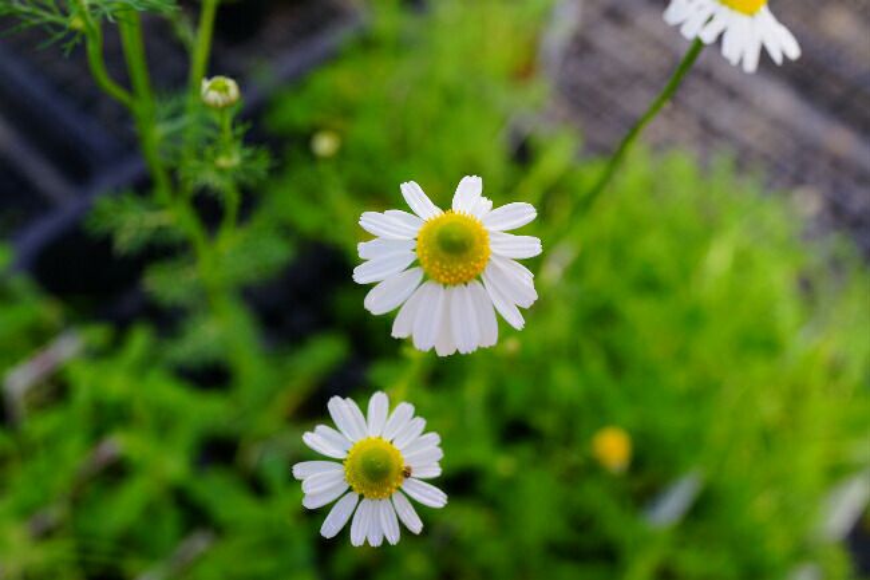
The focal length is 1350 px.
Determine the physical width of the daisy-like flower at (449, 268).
Probably around 20 mm.
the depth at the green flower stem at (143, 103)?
Roughly 190 mm.
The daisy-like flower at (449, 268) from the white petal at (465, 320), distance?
approx 6 mm
